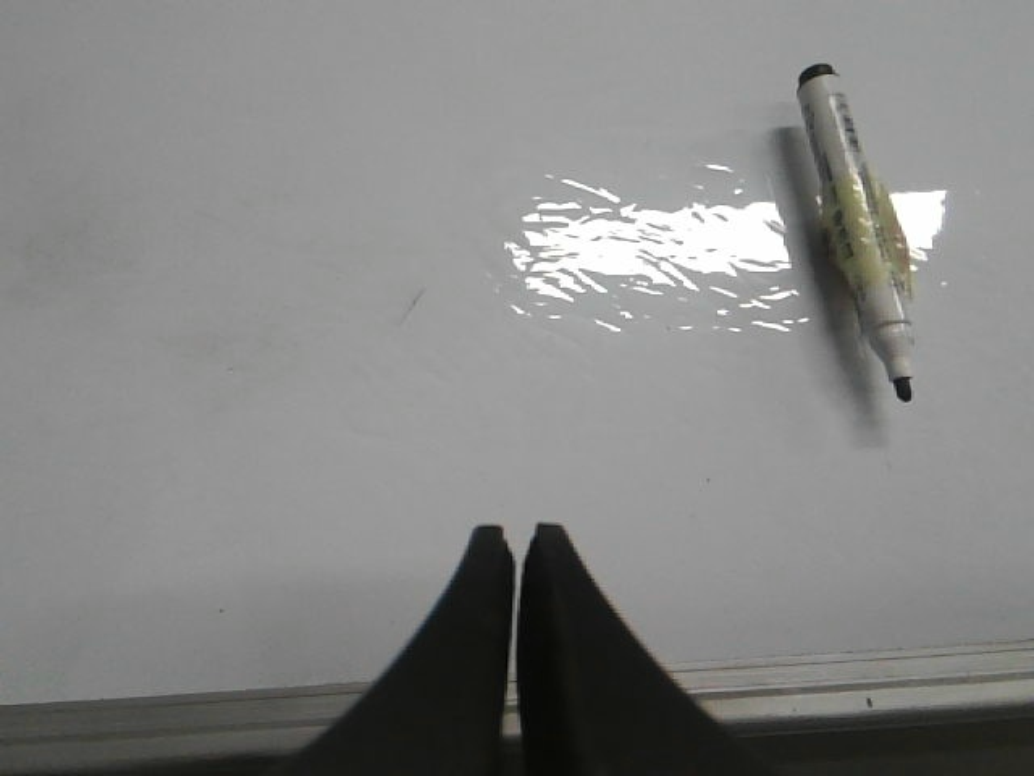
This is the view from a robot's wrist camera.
**Question:** Quick one: depth of the marker?
**Answer:** 274 mm

**Question:** I need the width of the marker.
**Answer:** 24 mm

**Question:** What's your best estimate of how long the marker is?
**Answer:** 116 mm

